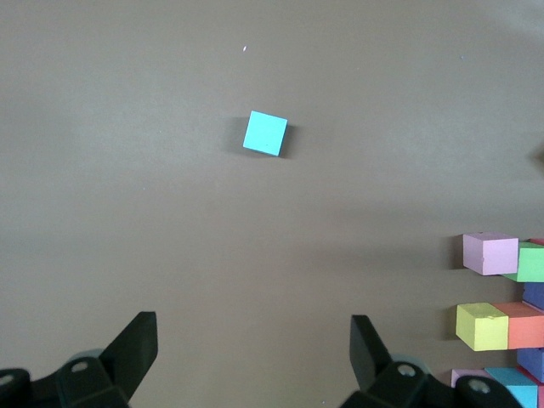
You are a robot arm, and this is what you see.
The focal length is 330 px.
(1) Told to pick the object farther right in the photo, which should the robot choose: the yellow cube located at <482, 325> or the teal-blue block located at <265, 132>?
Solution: the yellow cube
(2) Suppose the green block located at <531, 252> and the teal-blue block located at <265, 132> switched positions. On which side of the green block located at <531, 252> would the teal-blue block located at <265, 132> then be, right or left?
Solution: right
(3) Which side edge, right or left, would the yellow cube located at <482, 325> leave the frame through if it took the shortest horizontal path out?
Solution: right
